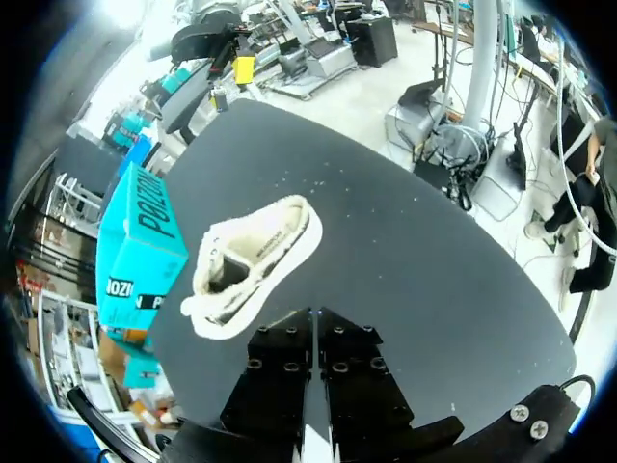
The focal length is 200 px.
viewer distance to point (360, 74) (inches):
58.7
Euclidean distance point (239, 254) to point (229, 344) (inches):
6.4
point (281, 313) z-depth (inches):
10.9
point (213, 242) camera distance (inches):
9.5
